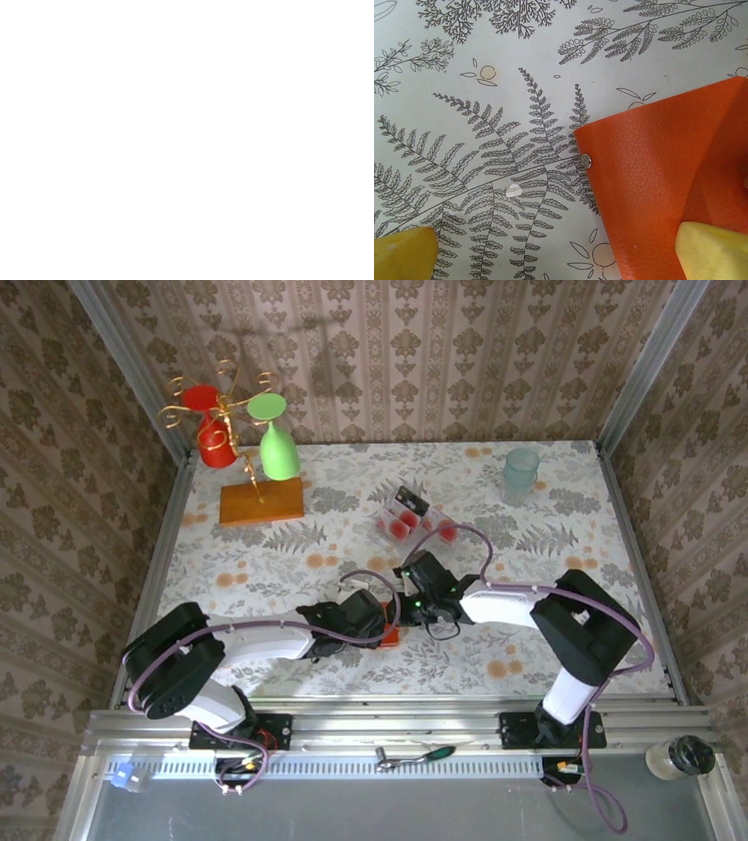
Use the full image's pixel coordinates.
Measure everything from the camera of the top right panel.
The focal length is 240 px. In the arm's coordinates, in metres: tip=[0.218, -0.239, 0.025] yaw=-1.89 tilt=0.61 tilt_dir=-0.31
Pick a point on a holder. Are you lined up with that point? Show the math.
Holder: pixel (661, 179)
Spot straight below the gripper: (556, 231)
Error right in the picture ≈ 0.040 m
Error up in the picture ≈ 0.022 m
Picture right, in the arm's axes = (cos(yaw), sin(yaw)) = (cos(-1.89), sin(-1.89)) = (-0.314, -0.949)
Picture up, in the arm's axes = (-sin(yaw), cos(yaw)) = (0.949, -0.314)
Move = error right × picture right + error up × picture up = 0.040 × (-0.314, -0.949) + 0.022 × (0.949, -0.314) = (0.008, -0.045) m
Target = tip + move = (0.218, -0.239) + (0.008, -0.045) = (0.226, -0.284) m
Length of the move = √(0.008² + (-0.045)²) = 0.046 m
Lined up (within 0.02 m)? 0.046 ≥ 0.02, so no
